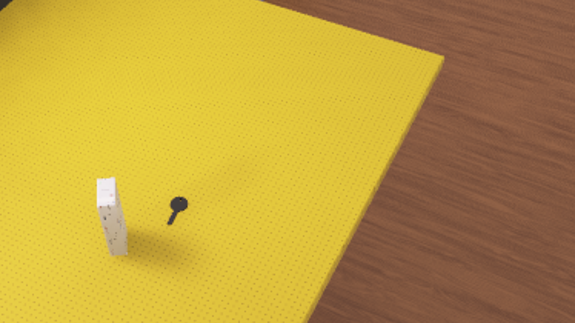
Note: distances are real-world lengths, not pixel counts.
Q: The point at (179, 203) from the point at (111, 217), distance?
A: 152 mm
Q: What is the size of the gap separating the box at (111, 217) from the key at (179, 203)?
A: 61 mm
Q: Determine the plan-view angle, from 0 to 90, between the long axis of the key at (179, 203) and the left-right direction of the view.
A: 82 degrees
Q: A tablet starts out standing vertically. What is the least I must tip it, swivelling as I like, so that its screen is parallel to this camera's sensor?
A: 49 degrees
